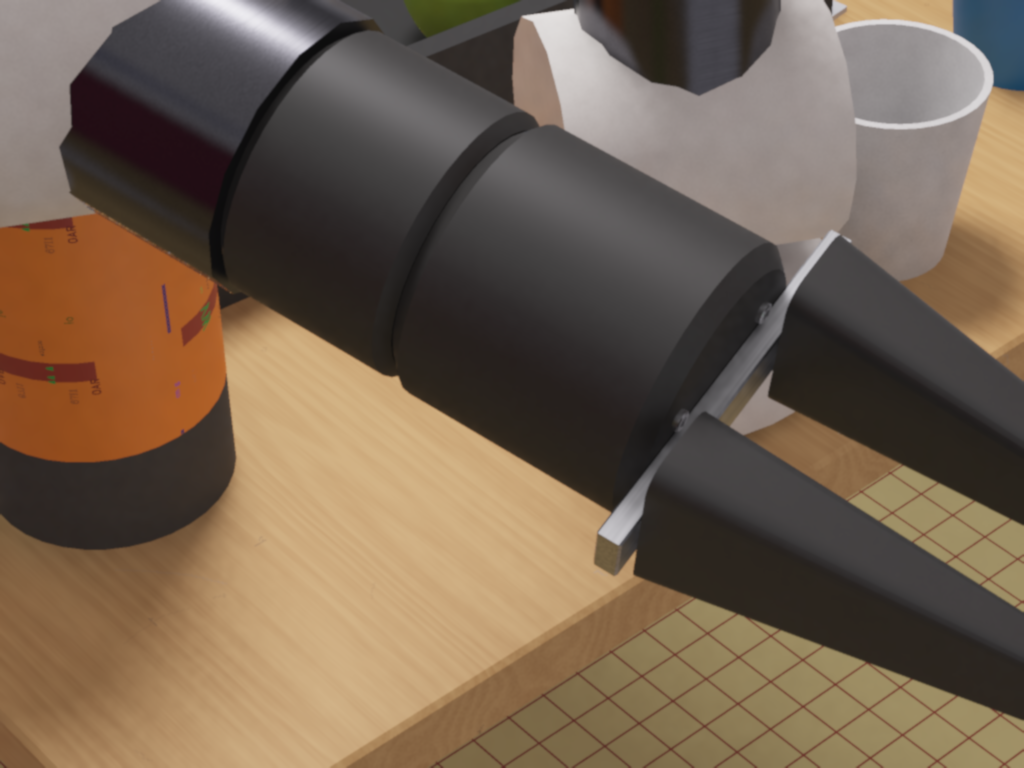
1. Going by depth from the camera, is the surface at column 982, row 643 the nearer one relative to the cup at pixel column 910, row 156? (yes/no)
Yes
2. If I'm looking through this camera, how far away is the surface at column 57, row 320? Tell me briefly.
That's 842 millimetres.
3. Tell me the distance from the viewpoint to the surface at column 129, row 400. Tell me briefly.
About 868 millimetres from the camera.
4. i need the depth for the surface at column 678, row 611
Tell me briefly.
About 1913 millimetres from the camera.
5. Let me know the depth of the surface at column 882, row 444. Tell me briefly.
Looks like 576 millimetres.
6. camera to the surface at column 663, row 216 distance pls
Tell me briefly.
That's 555 millimetres.
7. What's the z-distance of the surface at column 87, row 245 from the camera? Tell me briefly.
I'd say 825 millimetres.
